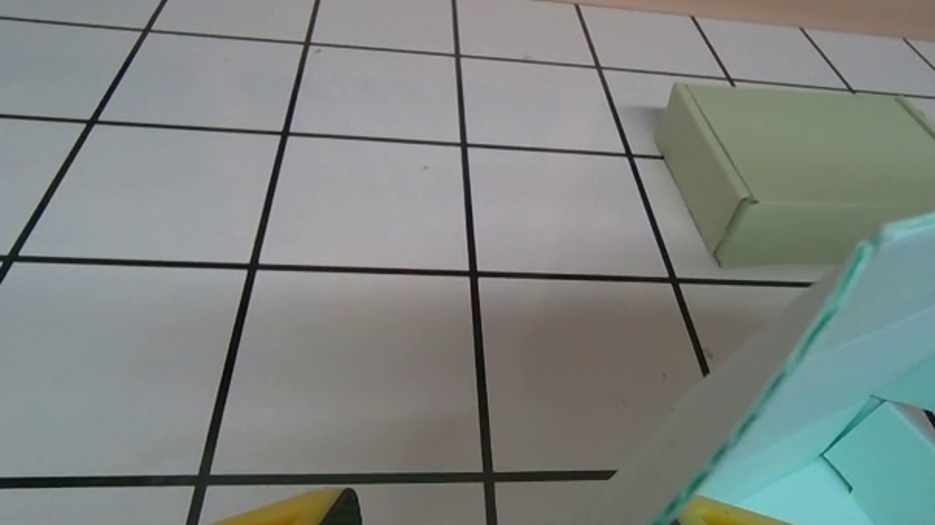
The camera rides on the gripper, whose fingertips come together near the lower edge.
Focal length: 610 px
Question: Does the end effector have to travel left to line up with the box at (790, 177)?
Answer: no

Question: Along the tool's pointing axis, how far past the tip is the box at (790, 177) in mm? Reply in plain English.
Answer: Along where the gripper points, the separation between its tips and the box at (790, 177) is 229 millimetres.

